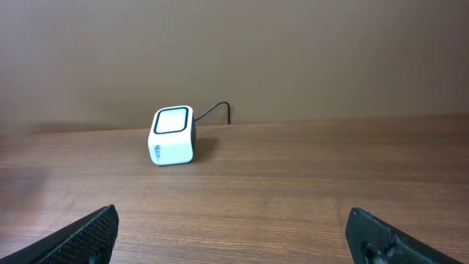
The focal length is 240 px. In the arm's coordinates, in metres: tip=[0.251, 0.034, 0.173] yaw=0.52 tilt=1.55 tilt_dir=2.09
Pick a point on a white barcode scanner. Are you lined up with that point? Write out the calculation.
White barcode scanner: pixel (171, 138)
Going straight down, the gripper lands: below the picture
Offset right in the picture ≈ -0.138 m
Offset up in the picture ≈ 0.357 m
Picture right, in the arm's axes = (cos(yaw), sin(yaw)) = (cos(0.52), sin(0.52)) = (0.868, 0.497)
Picture up, in the arm's axes = (-sin(yaw), cos(yaw)) = (-0.497, 0.868)
Move = offset right * picture right + offset up * picture up = -0.138 * (0.868, 0.497) + 0.357 * (-0.497, 0.868) = (-0.297, 0.241) m
New position = tip + move = (0.251, 0.034) + (-0.297, 0.241) = (-0.046, 0.275) m
Length of the move = sqrt((-0.297)^2 + 0.241^2) = 0.382 m
Lined up (within 0.02 m)? 0.382 >= 0.02, so no
